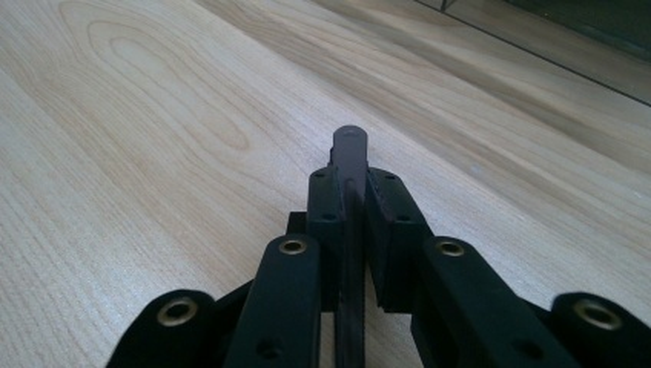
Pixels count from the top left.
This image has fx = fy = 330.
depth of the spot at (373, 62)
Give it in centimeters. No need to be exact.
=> 15 cm from the camera.
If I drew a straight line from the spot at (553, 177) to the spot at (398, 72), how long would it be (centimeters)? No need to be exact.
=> Somewhere around 7 cm.
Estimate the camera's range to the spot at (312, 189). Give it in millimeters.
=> 87 mm, roughly.
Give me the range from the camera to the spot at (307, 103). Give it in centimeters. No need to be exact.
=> 14 cm from the camera.
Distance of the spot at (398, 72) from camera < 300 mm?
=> yes
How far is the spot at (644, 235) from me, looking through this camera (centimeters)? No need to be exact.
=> 11 cm.
